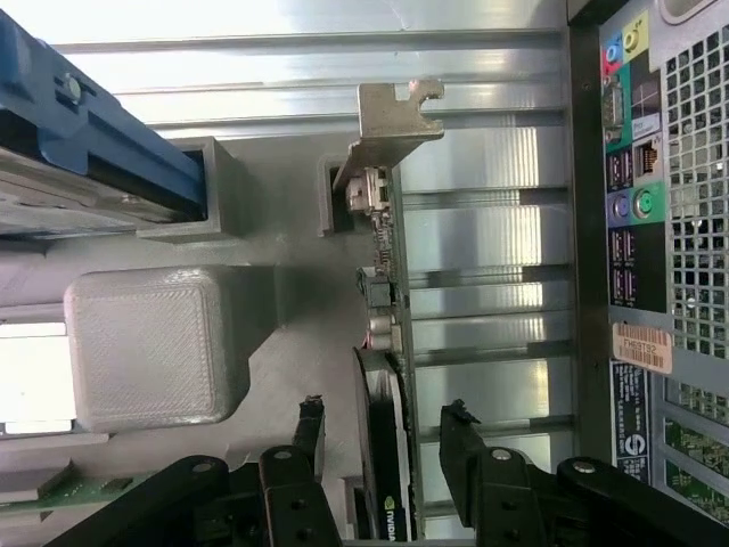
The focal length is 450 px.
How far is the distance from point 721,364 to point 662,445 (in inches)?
3.06

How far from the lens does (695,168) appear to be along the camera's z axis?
16.0 cm

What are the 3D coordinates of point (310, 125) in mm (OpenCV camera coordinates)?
(-26, -76, 222)

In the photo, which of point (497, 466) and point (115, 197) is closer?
point (497, 466)

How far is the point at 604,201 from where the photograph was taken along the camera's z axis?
21.1 cm

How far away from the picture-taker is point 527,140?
0.746 ft

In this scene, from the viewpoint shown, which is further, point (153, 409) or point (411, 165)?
point (411, 165)

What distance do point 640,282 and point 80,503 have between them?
0.262m

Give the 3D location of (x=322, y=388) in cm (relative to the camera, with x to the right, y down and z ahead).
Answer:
(-2.0, 5.4, 22.1)

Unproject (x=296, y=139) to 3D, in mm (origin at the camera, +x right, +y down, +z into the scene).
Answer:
(-32, -67, 217)

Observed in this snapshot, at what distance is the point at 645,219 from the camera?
0.187 m

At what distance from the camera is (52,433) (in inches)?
8.05

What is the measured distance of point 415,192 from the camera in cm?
22.6

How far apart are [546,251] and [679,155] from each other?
0.075 meters

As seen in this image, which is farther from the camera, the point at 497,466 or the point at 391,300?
the point at 391,300

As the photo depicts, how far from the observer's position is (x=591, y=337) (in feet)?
0.705

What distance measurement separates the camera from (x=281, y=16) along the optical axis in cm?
22.0

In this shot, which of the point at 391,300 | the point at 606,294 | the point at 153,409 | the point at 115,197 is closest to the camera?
the point at 153,409

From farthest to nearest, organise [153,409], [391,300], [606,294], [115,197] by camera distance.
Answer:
1. [606,294]
2. [391,300]
3. [115,197]
4. [153,409]

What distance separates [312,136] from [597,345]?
171mm

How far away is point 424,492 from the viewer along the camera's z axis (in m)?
0.233

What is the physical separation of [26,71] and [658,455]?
10.65 inches

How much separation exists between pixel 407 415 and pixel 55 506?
16.3 cm
